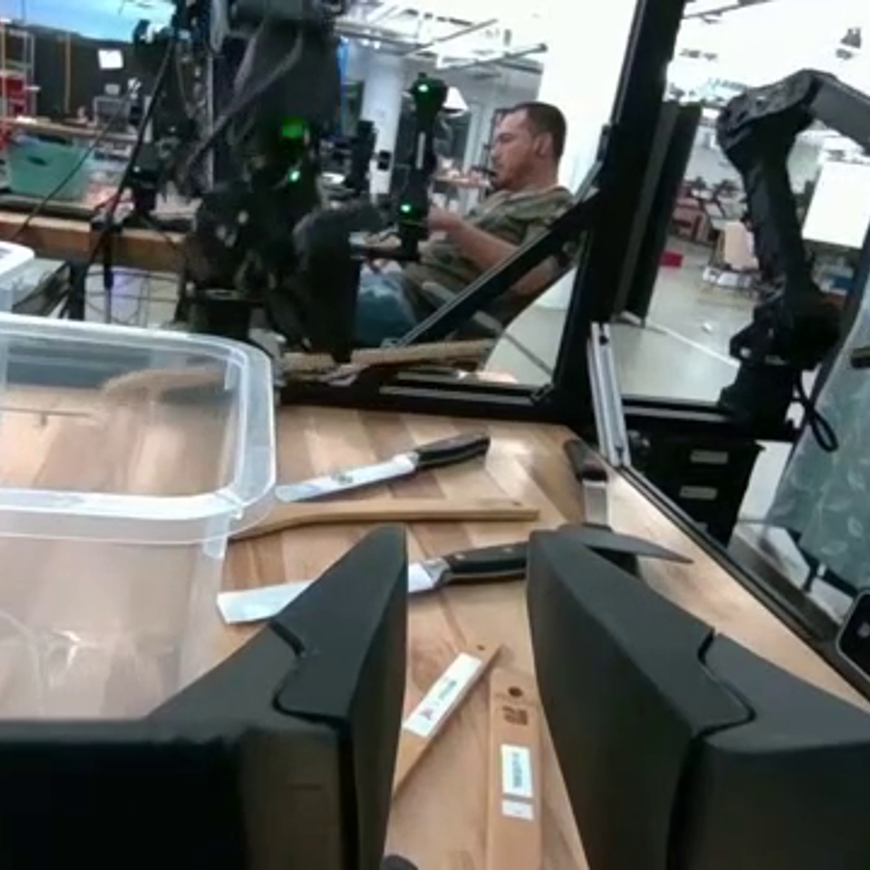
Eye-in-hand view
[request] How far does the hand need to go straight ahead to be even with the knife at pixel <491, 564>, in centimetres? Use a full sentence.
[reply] In the pointing direction, the distance still to close between the jaws and the knife at pixel <491, 564> is 36.4 cm.
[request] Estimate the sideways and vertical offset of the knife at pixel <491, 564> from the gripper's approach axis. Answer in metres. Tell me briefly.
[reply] Shift 0.046 m to the right and 0.198 m down.
